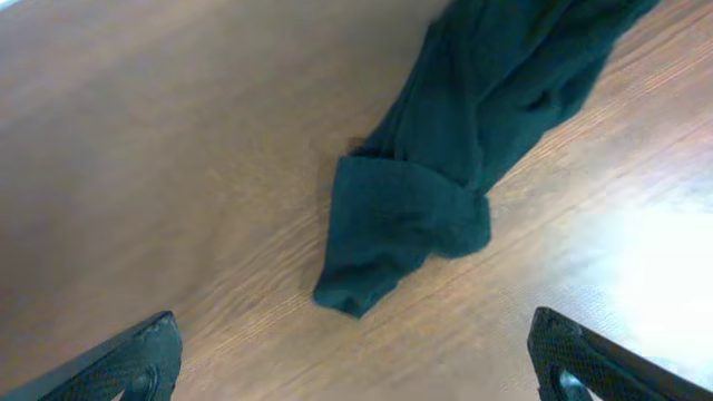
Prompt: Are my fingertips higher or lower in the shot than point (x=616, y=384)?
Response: Higher

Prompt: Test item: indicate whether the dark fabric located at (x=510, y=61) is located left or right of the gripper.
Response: Right

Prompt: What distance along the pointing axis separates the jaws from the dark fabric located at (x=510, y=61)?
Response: 0.246 m

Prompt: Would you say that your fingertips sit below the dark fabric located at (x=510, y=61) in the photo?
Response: Yes

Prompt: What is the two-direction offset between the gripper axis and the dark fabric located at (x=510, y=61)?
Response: Right 0.126 m, up 0.045 m

